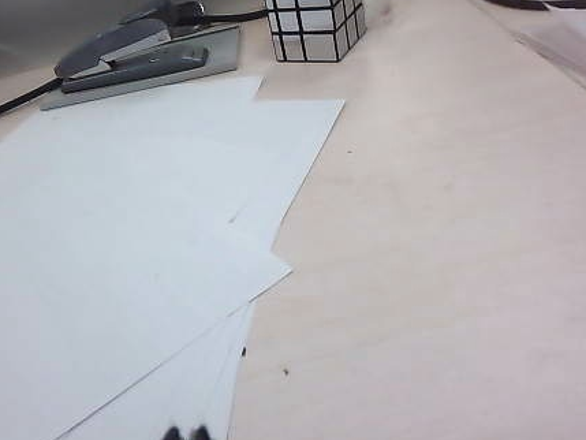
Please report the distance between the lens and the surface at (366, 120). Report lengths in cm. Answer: roughly 41.0 cm
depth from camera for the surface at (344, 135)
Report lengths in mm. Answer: roughly 402 mm
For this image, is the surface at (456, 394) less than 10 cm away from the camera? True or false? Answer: false
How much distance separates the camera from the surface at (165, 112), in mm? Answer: roughly 481 mm
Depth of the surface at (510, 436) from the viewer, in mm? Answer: roughly 226 mm
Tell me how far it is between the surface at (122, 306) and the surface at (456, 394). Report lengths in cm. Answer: roughly 16.6 cm
